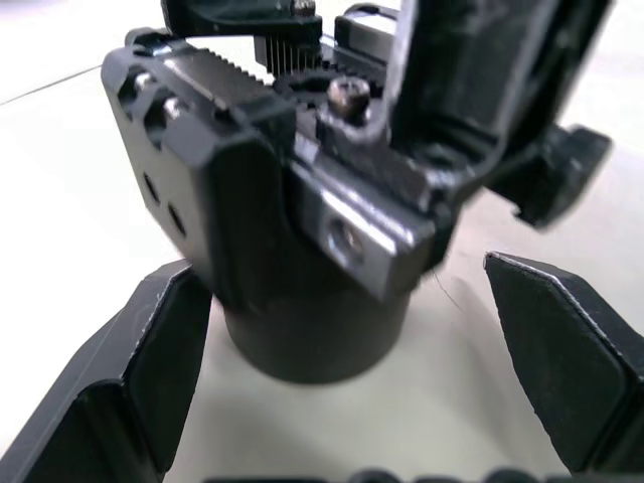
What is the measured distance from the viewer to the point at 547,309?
0.242 feet

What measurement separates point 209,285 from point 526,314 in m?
0.063

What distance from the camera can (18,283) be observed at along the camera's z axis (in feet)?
0.362

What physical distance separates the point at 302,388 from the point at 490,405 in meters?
0.043

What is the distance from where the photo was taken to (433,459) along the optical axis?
0.081 meters

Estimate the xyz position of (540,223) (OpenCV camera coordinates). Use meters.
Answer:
(0.037, -0.003, 0.067)

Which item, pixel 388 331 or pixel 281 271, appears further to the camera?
pixel 388 331

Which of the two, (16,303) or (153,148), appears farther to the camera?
(16,303)

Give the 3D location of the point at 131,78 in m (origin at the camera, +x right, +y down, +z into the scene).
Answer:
(-0.032, -0.027, 0.066)

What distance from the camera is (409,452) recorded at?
0.082 metres

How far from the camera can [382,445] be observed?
83mm

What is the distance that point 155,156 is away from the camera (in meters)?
0.061

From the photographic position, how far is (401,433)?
3.36 inches

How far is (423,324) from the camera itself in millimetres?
106

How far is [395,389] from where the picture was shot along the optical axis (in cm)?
9.3

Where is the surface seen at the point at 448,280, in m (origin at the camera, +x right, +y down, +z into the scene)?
(0.037, 0.012, 0.115)

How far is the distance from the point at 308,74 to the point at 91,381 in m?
0.058

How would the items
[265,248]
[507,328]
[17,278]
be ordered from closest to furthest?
1. [265,248]
2. [507,328]
3. [17,278]

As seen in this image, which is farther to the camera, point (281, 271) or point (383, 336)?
point (383, 336)

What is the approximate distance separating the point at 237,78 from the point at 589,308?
6.9 centimetres

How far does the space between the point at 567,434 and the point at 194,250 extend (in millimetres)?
71

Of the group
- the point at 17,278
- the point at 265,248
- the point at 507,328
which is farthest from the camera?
the point at 17,278

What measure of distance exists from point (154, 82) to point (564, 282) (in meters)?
0.080
